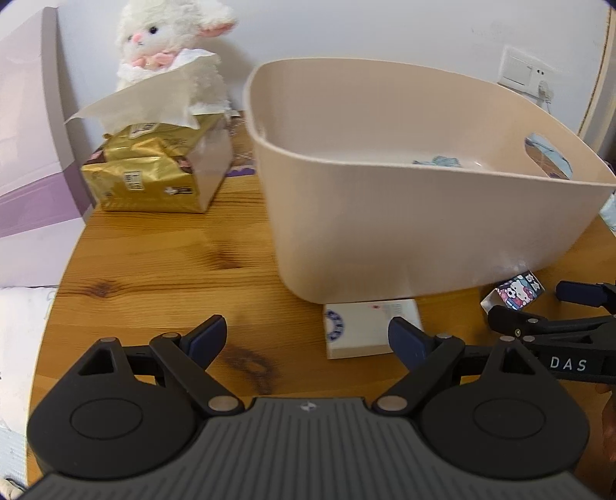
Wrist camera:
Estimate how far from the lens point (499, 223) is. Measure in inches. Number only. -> 4.9
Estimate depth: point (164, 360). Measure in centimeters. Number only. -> 7.6
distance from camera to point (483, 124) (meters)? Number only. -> 0.277
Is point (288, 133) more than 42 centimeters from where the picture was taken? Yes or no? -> No.
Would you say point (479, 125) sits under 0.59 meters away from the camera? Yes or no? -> Yes.
